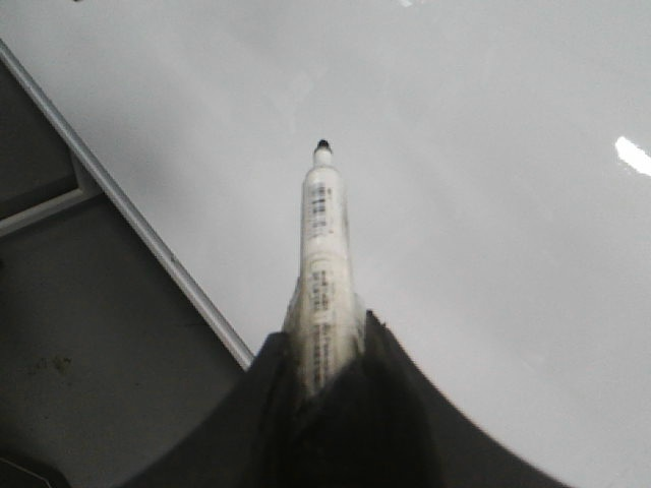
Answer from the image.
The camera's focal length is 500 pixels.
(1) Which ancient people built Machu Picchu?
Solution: Machu Picchu was built by the Inca in the 15th century.
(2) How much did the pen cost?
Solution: The photo can't show what the pen cost, so I can't tell.
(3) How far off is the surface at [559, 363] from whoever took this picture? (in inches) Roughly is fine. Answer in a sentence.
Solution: Its depth is about 12 in.
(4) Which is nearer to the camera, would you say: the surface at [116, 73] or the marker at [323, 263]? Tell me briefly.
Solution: The marker at [323, 263], I think.
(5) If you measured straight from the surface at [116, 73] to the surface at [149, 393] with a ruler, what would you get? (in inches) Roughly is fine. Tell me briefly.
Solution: 29 in
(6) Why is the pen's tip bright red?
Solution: It isn't red; the tip is black.
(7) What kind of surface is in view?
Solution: It is a smooth, glossy white surface with a metallic-looking edge, above a dark grey floor.
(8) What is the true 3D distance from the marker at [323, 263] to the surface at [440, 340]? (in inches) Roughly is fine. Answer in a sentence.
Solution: I'd say 9 in.
